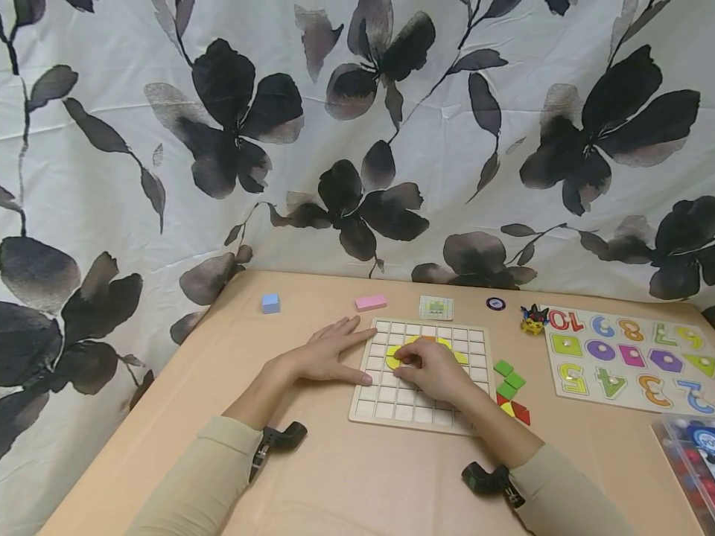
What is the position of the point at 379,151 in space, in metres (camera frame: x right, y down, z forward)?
(0.038, -0.221, 0.594)

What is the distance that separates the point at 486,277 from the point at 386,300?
0.223m

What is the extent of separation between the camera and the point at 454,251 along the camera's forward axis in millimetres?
701

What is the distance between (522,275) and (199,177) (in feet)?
2.062

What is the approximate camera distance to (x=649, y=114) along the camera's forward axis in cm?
46.8

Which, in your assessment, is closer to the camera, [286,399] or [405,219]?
[286,399]

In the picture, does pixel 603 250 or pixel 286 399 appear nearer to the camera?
pixel 286 399

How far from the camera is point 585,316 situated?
653mm

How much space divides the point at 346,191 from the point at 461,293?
1.110 ft

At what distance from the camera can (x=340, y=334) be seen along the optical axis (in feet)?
2.066

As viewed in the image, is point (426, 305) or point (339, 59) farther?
point (426, 305)

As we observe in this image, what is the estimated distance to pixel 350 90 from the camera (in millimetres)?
500

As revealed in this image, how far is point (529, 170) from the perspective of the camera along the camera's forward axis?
1.850 feet

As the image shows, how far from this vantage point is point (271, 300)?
71.4 cm

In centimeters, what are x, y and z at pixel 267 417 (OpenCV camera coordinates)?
(-11.9, 22.4, 48.3)

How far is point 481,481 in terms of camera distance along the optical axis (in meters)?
0.421

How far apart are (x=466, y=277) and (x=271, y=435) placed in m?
0.492

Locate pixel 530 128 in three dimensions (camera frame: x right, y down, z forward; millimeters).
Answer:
(253, -227, 487)

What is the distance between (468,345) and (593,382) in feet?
0.683

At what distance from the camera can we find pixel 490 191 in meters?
0.602

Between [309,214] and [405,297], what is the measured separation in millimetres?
271
